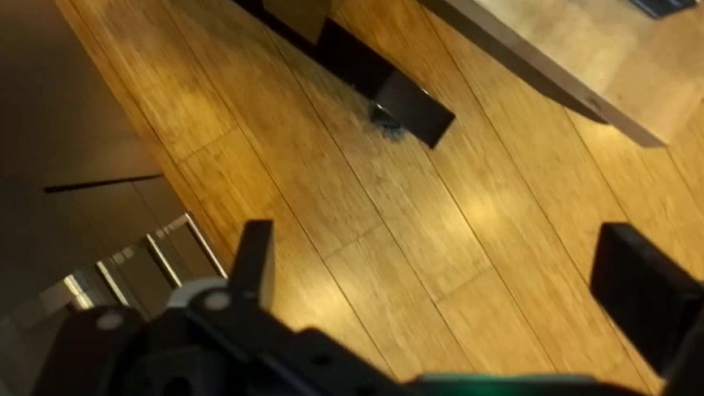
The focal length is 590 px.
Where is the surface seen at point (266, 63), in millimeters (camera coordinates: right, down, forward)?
(-160, -249, 1089)

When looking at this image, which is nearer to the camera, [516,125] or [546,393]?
[546,393]

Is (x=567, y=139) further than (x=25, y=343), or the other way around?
(x=567, y=139)

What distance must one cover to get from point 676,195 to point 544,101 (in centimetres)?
31.4

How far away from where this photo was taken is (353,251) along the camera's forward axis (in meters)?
1.119

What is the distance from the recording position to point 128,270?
49.7 centimetres

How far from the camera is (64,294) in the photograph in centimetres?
30.5

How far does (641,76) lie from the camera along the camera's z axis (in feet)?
1.309

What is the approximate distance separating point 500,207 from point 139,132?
689 millimetres

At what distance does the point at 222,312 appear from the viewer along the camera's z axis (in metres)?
0.111

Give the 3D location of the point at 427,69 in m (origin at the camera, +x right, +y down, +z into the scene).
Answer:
(0.141, -0.244, 1.129)

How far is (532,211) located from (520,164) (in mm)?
93

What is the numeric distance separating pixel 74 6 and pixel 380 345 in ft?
2.751

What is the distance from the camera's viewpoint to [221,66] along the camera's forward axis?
3.537 ft

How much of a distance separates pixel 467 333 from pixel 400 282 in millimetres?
162

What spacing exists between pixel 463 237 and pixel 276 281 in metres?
0.362

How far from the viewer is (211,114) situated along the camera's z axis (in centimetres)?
108.0

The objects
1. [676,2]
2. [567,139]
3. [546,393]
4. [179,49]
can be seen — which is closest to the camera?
[546,393]

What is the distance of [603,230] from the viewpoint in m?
0.161

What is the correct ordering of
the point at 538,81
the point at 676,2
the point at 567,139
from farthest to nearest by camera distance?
1. the point at 567,139
2. the point at 538,81
3. the point at 676,2

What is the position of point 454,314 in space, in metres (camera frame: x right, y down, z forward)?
(0.192, 0.220, 1.147)

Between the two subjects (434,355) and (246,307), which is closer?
(246,307)

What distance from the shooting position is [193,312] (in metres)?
0.111
